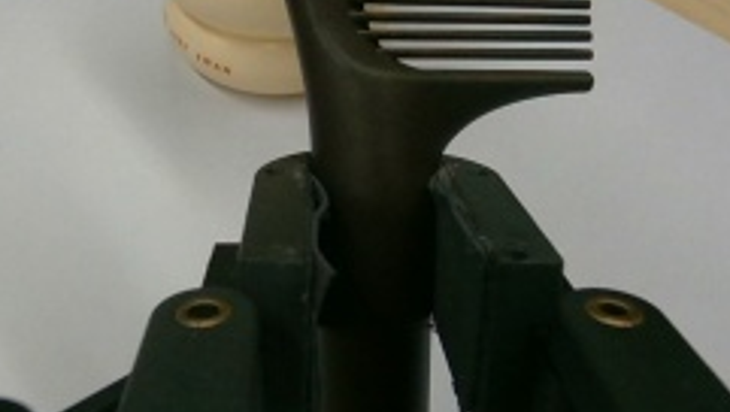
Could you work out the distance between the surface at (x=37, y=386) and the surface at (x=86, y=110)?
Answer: Just about 0.122 metres.
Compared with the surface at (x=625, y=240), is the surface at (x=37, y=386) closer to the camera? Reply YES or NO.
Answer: YES
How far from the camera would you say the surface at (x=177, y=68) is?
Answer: 0.296 metres or so.
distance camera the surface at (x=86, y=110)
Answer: About 0.278 metres.
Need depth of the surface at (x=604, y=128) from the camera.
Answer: 0.292 metres from the camera.
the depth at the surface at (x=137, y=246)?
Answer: It's 0.242 metres away.
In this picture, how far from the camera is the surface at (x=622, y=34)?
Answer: Maybe 0.328 metres.
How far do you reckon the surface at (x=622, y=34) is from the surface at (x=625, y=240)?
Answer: Best guess: 0.122 metres.
